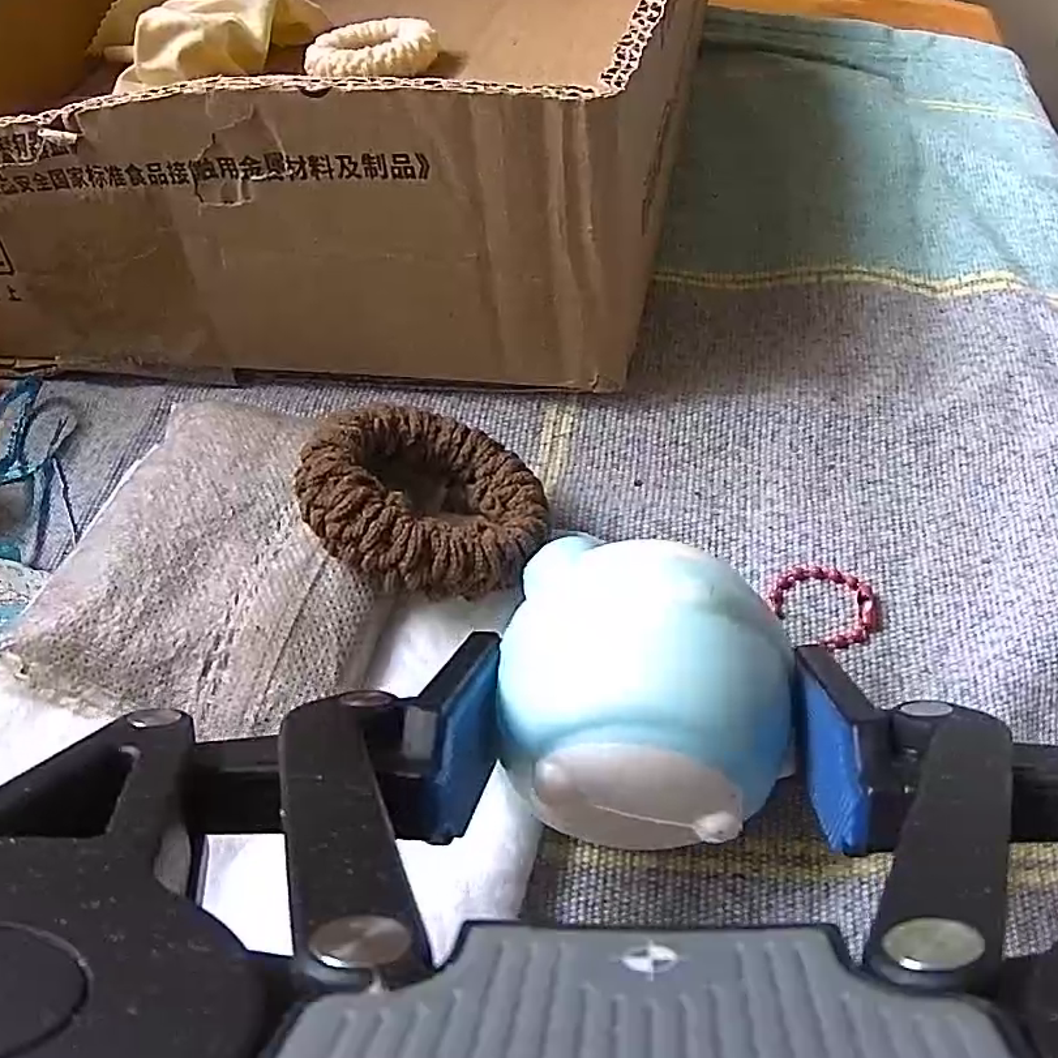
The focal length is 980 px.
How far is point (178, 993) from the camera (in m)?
0.048
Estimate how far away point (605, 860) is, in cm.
14.8
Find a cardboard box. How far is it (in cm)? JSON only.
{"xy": [461, 221], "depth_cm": 18.5}
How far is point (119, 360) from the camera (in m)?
0.222
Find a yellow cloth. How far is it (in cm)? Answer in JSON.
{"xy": [185, 20], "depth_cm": 28.3}
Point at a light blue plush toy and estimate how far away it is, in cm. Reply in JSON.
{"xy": [642, 656], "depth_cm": 11.6}
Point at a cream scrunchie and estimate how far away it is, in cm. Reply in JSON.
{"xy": [389, 43], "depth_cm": 30.3}
